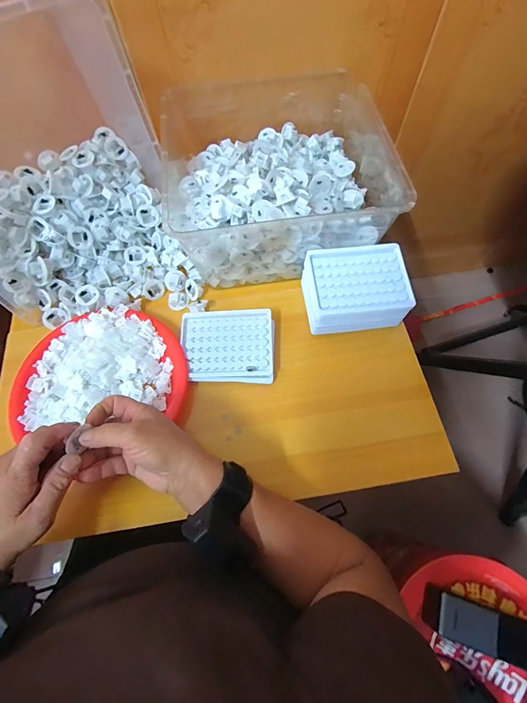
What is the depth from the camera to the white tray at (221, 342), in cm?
45.8
